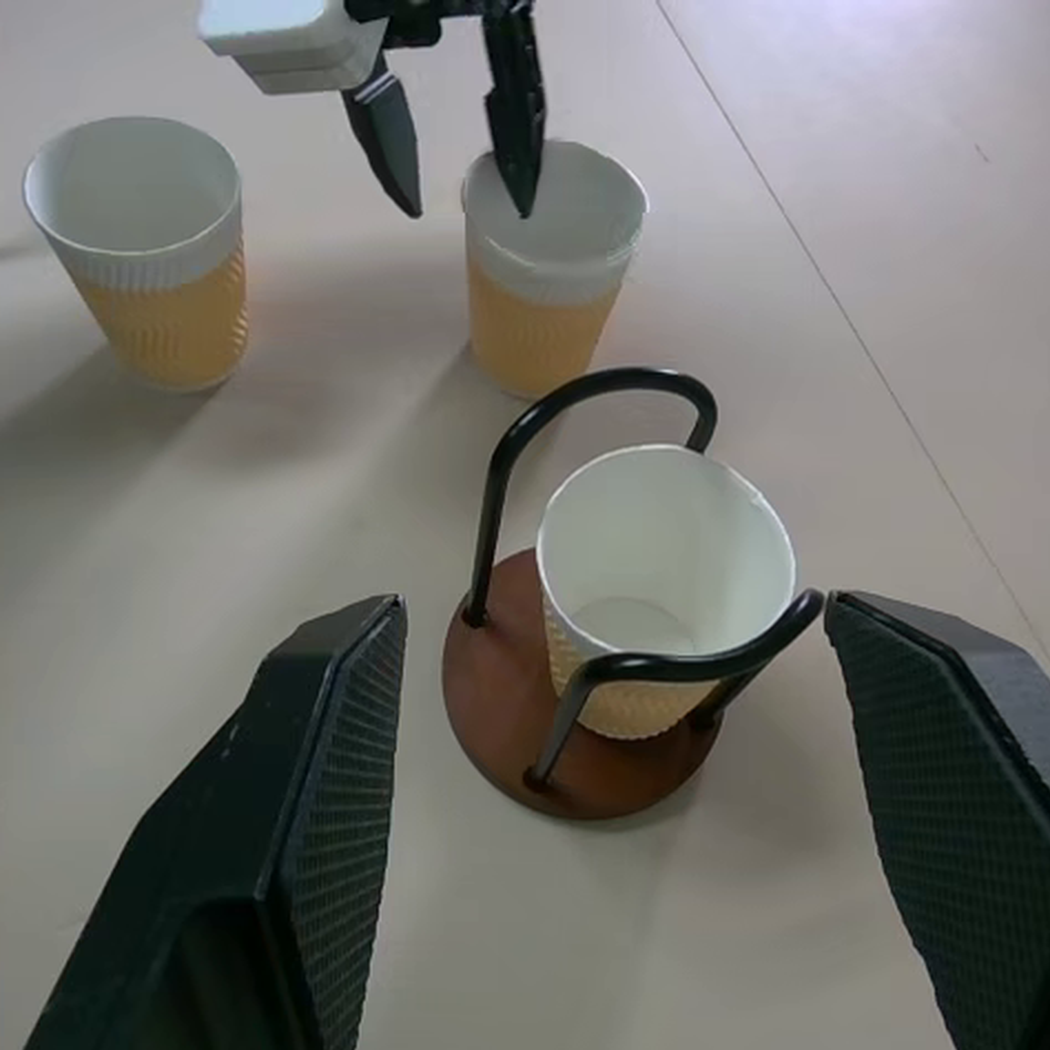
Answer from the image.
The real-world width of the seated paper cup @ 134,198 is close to 6.2 centimeters.
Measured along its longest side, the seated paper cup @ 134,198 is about 9.7 centimeters.
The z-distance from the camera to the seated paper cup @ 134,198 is 34.0 centimeters.
